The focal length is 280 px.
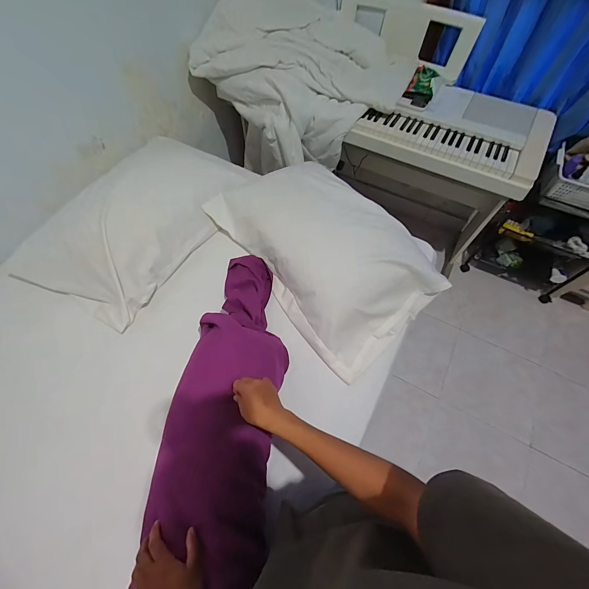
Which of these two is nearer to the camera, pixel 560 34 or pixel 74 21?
pixel 560 34

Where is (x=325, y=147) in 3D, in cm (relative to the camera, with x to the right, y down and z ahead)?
(13.3, -62.6, 120.3)

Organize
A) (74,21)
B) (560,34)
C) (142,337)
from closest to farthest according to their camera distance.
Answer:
1. (142,337)
2. (560,34)
3. (74,21)

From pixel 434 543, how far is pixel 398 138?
116.5cm

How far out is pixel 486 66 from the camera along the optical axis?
1086mm

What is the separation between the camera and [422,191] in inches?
61.21

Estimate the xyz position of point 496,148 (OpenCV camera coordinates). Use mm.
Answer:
(723, -524, 1012)

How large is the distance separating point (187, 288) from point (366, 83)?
1055 millimetres

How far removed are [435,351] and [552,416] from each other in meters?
0.516

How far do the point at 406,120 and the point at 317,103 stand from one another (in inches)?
13.94

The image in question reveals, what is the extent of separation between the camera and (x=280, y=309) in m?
0.781

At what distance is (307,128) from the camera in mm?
1154

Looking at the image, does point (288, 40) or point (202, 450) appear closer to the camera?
point (202, 450)

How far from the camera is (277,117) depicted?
3.610 feet

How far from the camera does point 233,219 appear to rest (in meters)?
0.881

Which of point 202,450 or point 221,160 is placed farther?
point 221,160

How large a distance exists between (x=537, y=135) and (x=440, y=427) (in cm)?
115.4

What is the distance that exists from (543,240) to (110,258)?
165.5 centimetres

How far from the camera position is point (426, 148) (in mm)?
1036

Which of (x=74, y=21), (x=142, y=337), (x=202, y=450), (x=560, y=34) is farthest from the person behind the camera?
(x=74, y=21)

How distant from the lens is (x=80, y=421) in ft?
2.220

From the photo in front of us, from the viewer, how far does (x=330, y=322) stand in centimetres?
71.1

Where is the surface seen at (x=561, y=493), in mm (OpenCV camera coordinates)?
(1018, 757, 1077)
